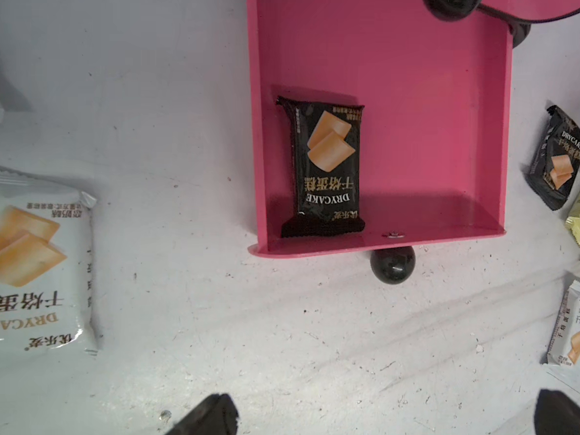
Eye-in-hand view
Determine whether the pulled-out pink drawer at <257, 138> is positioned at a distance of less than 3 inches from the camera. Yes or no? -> No.
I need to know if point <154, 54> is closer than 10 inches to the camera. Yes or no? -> Yes.
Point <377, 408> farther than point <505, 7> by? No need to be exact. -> Around 3 inches.
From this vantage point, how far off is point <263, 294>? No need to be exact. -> Around 9 inches.
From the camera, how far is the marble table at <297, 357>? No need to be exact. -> Around 9 inches.
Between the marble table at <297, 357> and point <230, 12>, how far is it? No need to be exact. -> Around 8 inches.
